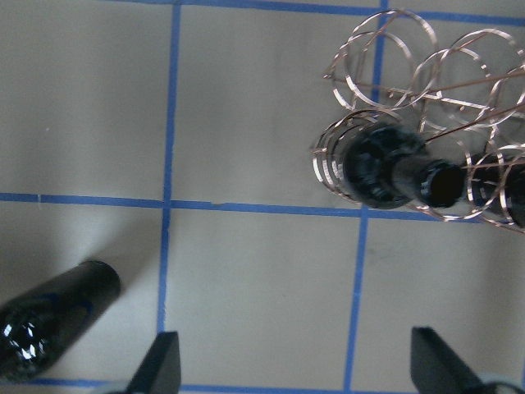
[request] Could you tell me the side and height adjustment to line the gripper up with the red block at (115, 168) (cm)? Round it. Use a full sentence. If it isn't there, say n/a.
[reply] n/a
